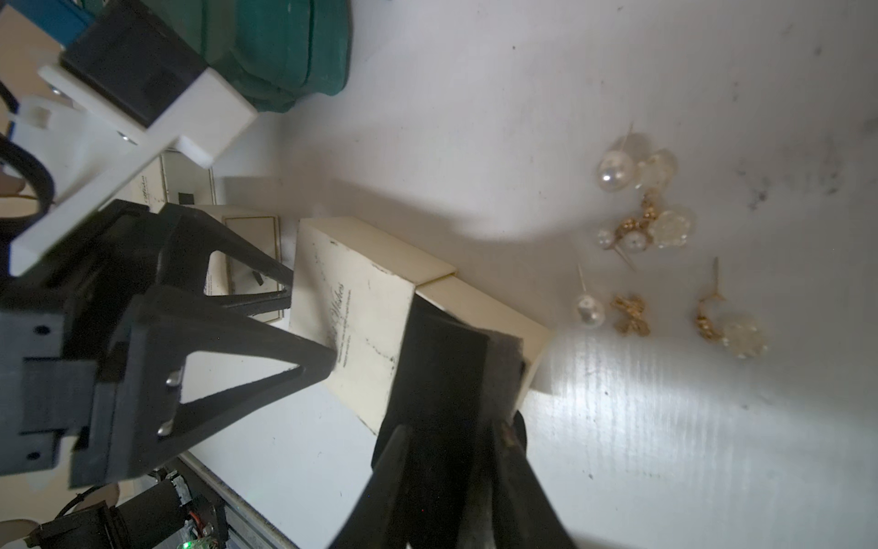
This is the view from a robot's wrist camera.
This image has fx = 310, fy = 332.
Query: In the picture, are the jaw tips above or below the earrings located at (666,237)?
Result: below
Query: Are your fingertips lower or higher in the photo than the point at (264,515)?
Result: higher
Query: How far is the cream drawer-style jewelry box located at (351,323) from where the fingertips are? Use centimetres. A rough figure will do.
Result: 7 centimetres
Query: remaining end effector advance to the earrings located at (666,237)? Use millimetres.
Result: 35 millimetres
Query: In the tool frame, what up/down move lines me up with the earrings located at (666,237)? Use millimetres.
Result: up by 51 millimetres
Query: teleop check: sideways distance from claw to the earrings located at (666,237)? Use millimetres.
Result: right by 75 millimetres
